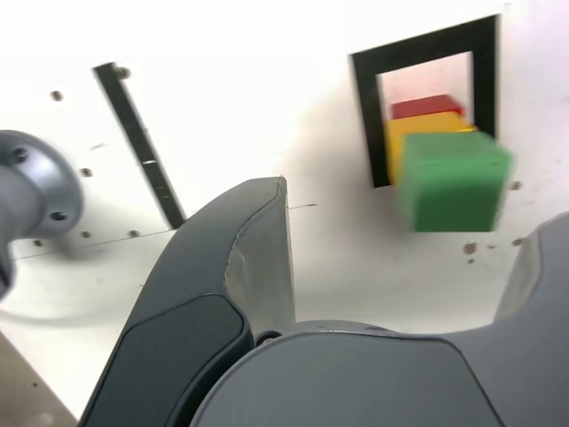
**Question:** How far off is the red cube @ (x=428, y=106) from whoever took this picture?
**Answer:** It's roughly 242 mm from the lens.

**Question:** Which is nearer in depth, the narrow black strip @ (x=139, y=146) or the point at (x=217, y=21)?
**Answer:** Pretty sure it's the point at (x=217, y=21).

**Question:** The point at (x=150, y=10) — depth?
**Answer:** Estimated at 247 mm.

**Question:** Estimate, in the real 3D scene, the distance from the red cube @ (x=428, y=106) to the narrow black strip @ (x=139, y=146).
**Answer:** They're about 228 mm apart.

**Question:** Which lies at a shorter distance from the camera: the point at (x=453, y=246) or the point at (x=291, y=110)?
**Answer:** Going with the point at (x=291, y=110).

